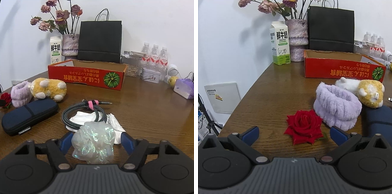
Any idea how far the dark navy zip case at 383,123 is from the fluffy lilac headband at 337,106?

Approximately 9.3 cm.

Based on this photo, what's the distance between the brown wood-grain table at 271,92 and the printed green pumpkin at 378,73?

Approximately 39.0 cm.

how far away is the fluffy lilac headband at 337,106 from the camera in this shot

Approximately 15.3 cm.

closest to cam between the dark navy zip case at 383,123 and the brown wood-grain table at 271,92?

The dark navy zip case.

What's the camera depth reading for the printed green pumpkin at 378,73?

Approximately 33.2 cm.

